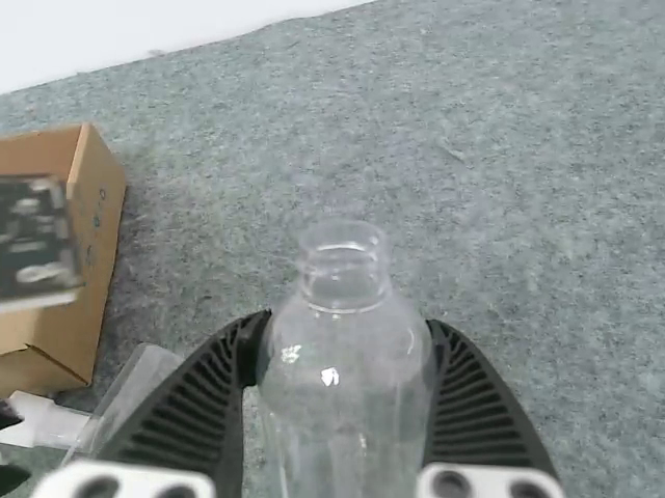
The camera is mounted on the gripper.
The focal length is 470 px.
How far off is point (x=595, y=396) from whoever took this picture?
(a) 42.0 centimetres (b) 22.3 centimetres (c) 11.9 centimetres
(b) 22.3 centimetres
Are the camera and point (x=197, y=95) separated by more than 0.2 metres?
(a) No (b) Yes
(b) Yes
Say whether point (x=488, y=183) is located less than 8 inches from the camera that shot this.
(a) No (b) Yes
(a) No
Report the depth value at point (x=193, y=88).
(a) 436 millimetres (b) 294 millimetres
(a) 436 millimetres
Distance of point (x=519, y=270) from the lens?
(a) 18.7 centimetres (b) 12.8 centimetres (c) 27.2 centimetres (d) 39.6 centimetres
(c) 27.2 centimetres
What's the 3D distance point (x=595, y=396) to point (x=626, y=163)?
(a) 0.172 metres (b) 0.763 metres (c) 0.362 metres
(a) 0.172 metres
